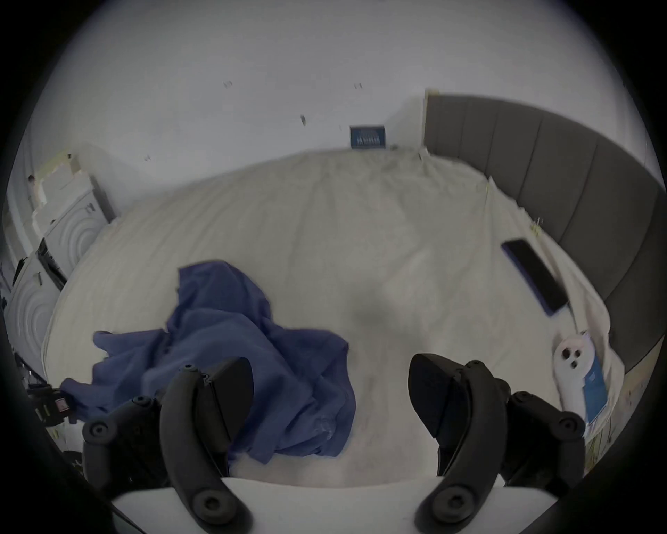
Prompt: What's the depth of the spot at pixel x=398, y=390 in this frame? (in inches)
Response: 6.5

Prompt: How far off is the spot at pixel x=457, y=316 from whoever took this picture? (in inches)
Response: 8.1

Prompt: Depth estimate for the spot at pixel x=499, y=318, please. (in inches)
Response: 7.6

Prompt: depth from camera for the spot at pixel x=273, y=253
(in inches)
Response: 12.4

